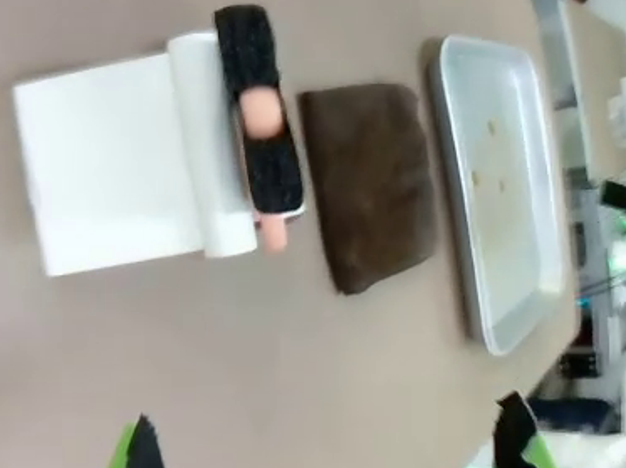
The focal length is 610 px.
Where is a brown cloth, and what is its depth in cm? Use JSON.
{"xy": [368, 158], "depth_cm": 50.1}
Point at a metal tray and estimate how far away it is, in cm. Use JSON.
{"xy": [487, 91], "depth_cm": 71.8}
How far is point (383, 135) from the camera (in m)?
0.518
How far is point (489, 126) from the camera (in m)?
0.711
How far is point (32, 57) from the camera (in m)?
0.304
